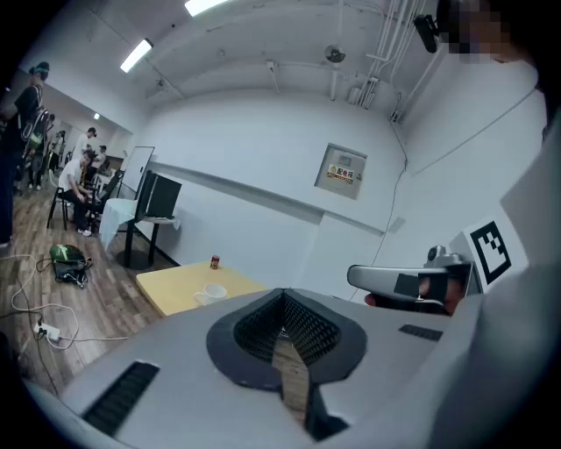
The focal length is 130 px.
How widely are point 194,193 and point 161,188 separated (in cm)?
54.8

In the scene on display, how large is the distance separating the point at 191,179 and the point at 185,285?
1.803 meters

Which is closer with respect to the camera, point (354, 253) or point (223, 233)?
point (354, 253)

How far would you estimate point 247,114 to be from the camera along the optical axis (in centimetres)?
152.7

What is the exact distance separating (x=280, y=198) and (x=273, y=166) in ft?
1.216

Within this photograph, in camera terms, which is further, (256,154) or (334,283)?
(256,154)

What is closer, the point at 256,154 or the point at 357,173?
the point at 357,173

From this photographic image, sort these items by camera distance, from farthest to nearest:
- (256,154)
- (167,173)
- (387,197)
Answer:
(167,173)
(256,154)
(387,197)

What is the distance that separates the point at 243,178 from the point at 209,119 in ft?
4.526

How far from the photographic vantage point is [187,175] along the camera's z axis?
1.772m

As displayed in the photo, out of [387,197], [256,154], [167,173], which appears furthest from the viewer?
[167,173]

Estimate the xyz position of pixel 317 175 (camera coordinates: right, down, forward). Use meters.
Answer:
(0.377, -0.497, 1.309)

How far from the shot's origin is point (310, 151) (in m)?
1.343

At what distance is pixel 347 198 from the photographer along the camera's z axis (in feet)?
4.071

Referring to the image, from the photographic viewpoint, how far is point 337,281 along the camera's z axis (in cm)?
122.0

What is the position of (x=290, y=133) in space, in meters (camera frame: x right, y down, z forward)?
(0.107, -1.071, 1.399)

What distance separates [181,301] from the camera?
1.423 feet

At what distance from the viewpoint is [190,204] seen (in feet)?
5.586

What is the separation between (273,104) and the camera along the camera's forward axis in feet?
4.869

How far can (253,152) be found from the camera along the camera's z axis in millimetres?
1445

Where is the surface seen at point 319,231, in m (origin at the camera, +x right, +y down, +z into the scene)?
(0.383, 0.087, 1.306)

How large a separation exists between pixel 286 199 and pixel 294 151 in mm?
558

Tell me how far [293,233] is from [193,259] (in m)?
1.426
